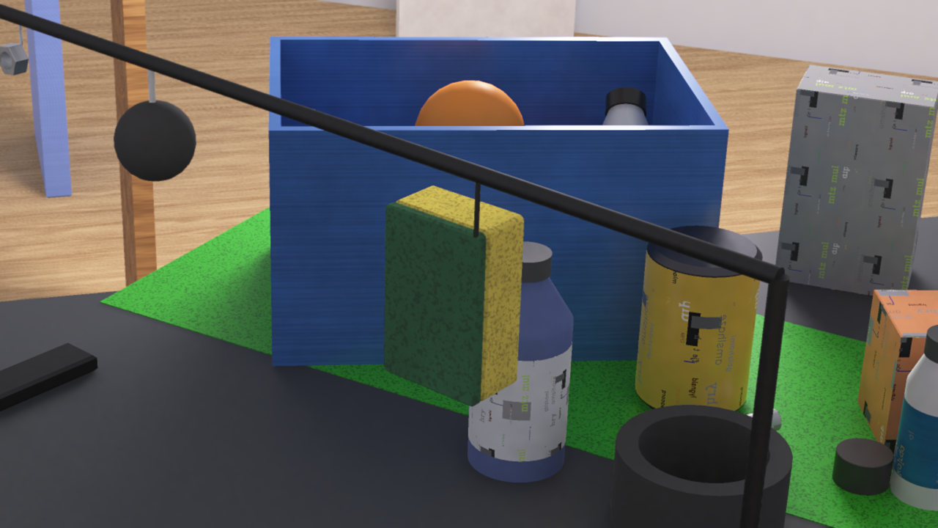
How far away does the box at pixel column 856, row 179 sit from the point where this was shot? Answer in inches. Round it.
approximately 50 inches
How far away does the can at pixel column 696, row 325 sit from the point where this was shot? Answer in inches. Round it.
approximately 43 inches
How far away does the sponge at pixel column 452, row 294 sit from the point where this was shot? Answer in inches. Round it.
approximately 31 inches
